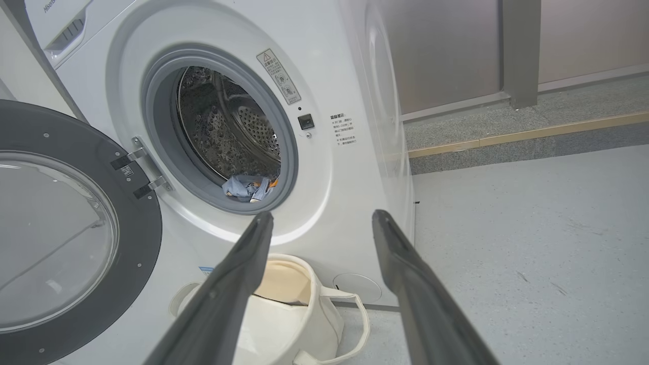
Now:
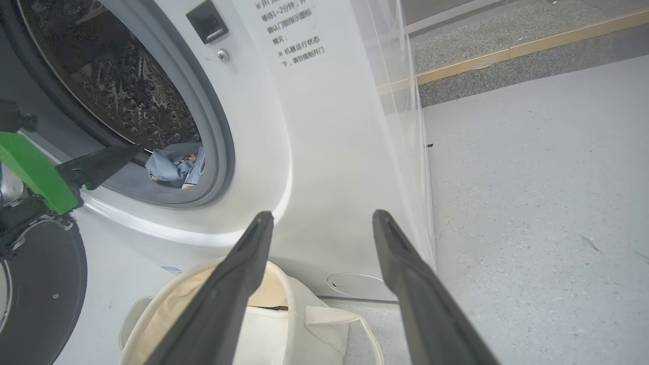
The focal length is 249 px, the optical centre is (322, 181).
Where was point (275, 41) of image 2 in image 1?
[336, 135]
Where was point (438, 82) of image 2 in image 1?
[427, 158]
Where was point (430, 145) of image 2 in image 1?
[417, 202]
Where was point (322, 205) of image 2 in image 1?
[341, 216]
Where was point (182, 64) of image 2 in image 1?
[287, 136]
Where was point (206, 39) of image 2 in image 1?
[303, 128]
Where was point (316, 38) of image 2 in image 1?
[353, 137]
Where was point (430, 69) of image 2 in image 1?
[421, 147]
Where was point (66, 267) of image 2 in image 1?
[152, 247]
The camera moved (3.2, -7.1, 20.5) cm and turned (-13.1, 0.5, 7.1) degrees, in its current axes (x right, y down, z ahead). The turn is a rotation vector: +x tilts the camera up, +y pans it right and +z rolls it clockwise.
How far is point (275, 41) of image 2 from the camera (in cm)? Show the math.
Match in image 1: (336, 135)
Lens distortion: small
Without the rotation = (336, 135) rotated by (13.1, -0.5, -7.1) degrees = (325, 71)
Shift in x = 325 - 275 = 50 px
Pixels from centre = 325 - 322 = 3 px
Depth = (focal length × move right - pixels from centre × move ahead) / shift = (249 × 3.2 - 3 × 20.5) / 50 = (796.8 - 61.5) / 50 = 735.3 / 50 = 14.7 cm
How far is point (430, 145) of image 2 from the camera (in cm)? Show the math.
Match in image 1: (417, 202)
Lens distortion: small
Without the rotation = (417, 202) rotated by (13.1, -0.5, -7.1) degrees = (414, 133)
Shift in x = 414 - 430 = -16 px
Pixels from centre = 414 - 322 = 92 px
Depth = (focal length × move right - pixels from centre × move ahead) / shift = (249 × 3.2 - 92 × 20.5) / (-16) = (796.8 - 1886) / (-16) = -1089.2 / (-16) = 68.1 cm
